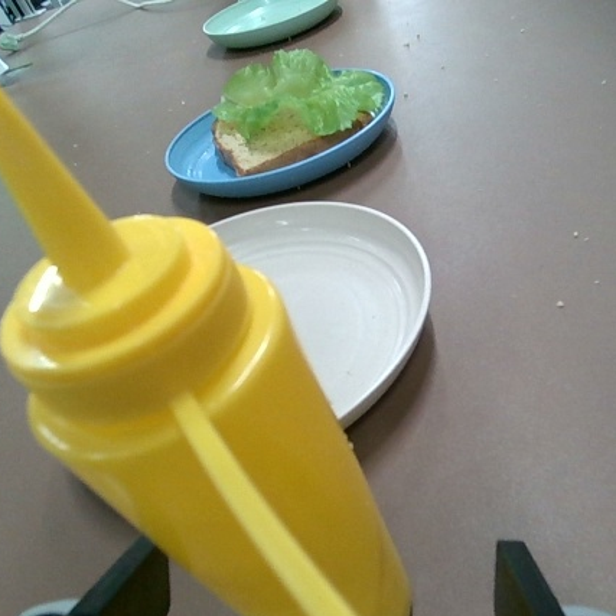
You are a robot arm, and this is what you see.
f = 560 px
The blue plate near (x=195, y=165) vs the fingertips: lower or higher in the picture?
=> higher
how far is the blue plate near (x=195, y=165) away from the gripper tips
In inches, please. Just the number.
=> 16.2
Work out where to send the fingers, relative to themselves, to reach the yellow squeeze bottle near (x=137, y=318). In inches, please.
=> 0.9 left, 2.9 up and 3.1 back
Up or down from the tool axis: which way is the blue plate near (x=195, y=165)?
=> up
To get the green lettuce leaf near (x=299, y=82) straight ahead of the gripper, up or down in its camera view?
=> up
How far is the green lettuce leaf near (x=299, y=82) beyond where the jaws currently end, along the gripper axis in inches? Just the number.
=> 13.2
